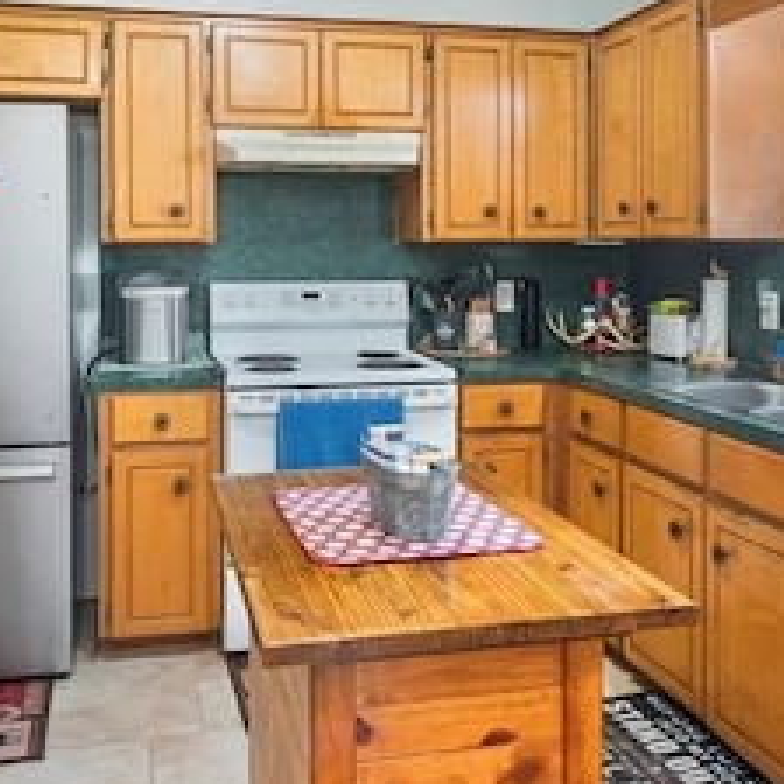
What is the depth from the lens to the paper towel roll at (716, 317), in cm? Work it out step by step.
Edge pixels: (714, 275), (714, 360)
Actual span parallel to the image plane ≈ 30.4 cm
Span in the image = 360 − 275 = 85 px
Focal length ≈ 950 px
Depth = focal length × actual span ÷ span in the image = 950 × 30.4 ÷ 85 = 339.8 cm
